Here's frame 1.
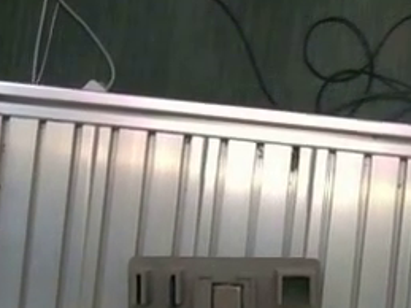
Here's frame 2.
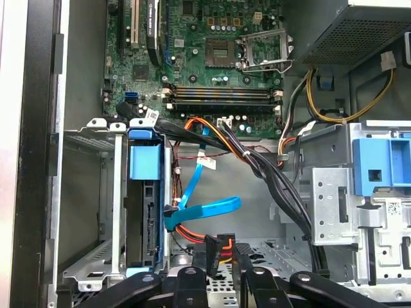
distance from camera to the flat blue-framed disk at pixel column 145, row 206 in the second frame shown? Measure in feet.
0.7 ft
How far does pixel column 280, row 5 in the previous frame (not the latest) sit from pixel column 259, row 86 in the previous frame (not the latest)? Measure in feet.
0.7 ft
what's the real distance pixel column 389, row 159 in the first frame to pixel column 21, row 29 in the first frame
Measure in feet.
4.0 ft
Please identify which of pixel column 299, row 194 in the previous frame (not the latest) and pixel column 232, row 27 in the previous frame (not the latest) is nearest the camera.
pixel column 299, row 194 in the previous frame (not the latest)
